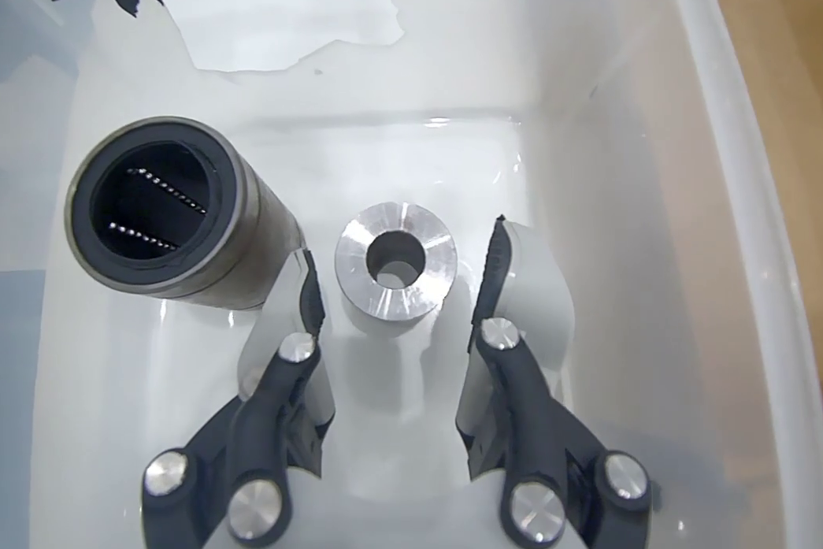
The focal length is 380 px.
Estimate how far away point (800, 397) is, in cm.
6.3
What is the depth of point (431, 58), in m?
0.149
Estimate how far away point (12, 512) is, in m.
0.147
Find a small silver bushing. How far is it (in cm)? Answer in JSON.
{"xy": [360, 252], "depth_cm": 11.9}
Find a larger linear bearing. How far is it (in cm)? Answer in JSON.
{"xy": [237, 227], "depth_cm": 10.1}
